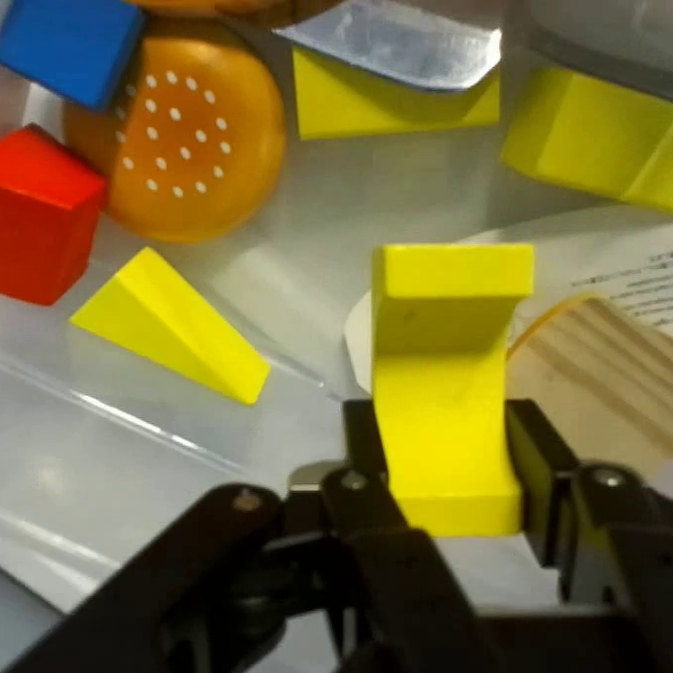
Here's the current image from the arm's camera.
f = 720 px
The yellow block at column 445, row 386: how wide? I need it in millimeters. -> 31 millimeters.
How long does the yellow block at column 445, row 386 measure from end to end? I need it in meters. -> 0.063 meters.
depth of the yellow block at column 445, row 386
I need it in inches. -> 6.6 inches.
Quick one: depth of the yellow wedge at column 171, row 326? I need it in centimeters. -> 23.6 centimeters.
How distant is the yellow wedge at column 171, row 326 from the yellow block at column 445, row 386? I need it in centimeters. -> 10.4 centimeters.
